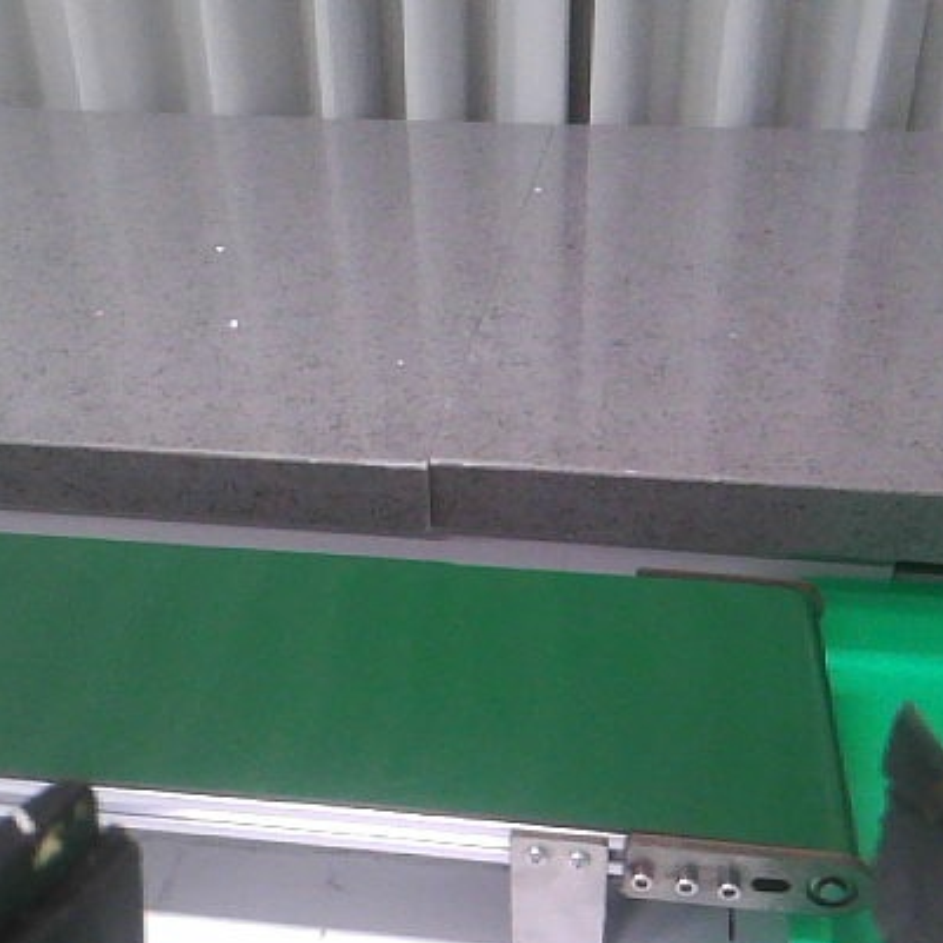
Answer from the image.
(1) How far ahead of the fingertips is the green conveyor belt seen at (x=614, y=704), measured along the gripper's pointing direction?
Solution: 30 cm.
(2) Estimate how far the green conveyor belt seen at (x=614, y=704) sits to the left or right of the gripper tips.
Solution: 5 cm right.
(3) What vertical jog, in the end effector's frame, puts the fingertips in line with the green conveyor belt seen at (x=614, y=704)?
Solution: 15 cm down.
